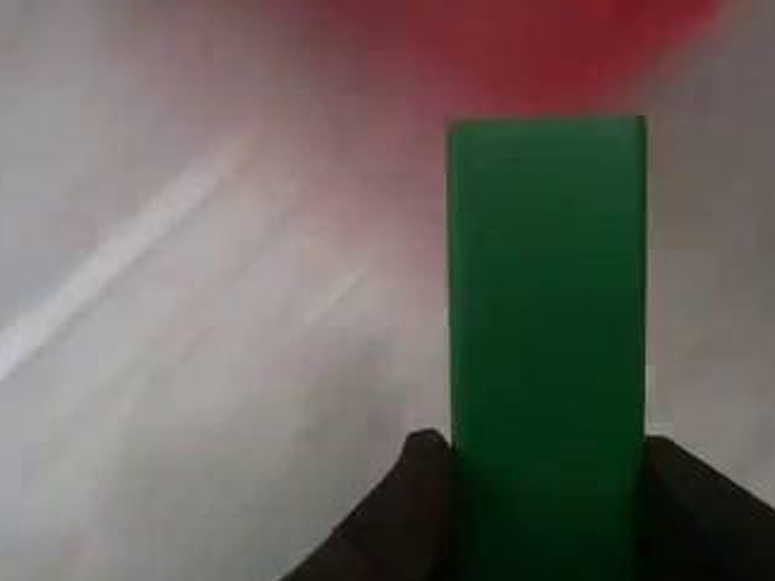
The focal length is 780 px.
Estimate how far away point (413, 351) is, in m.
0.171
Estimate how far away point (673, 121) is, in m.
0.203
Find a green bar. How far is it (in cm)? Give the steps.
Location: (548, 176)
Edge pixels: (452, 409), (641, 409)
Size in pixels = 641 - 452 = 189 px
Physical size ≈ 2.3 cm
Distance from the camera = focal length * physical size / size in pixels = 780 * 2.3 / 189 = 9.5 cm
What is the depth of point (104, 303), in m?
0.153
